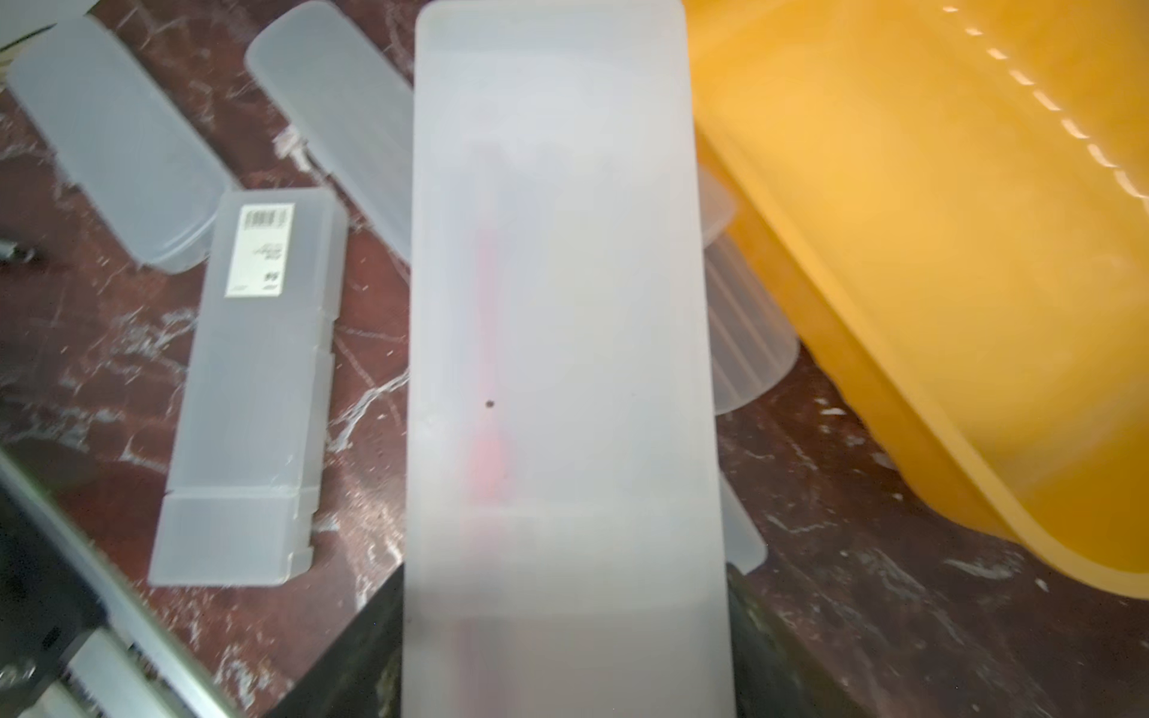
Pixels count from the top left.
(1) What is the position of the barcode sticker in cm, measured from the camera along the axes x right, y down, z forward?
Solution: (-18.5, -7.7, 25.0)
